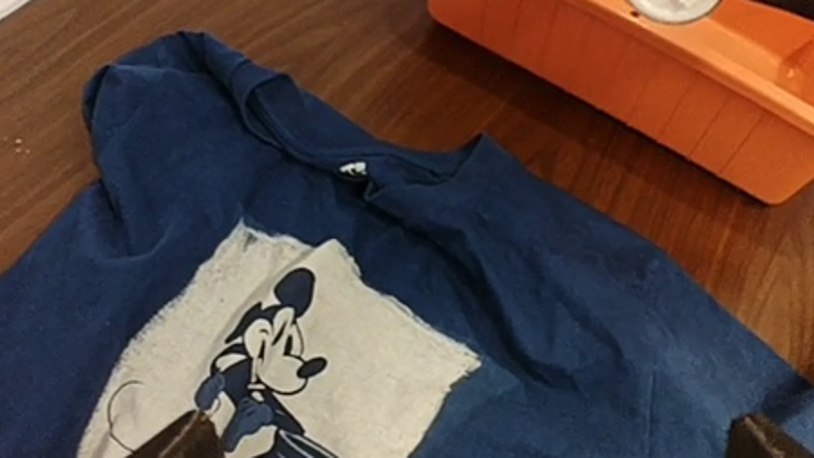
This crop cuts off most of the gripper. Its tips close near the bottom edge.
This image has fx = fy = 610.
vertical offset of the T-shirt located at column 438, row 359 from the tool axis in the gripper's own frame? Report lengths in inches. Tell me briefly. You'd move 5.1 in down.
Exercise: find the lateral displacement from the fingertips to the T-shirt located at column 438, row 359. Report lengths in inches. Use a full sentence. For the fingers to line up with the T-shirt located at column 438, row 359, the hand should shift 0.7 in left.
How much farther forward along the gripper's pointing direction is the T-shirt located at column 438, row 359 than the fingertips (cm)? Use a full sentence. Along where the gripper points, the separation between its tips and the T-shirt located at column 438, row 359 is 15.4 cm.
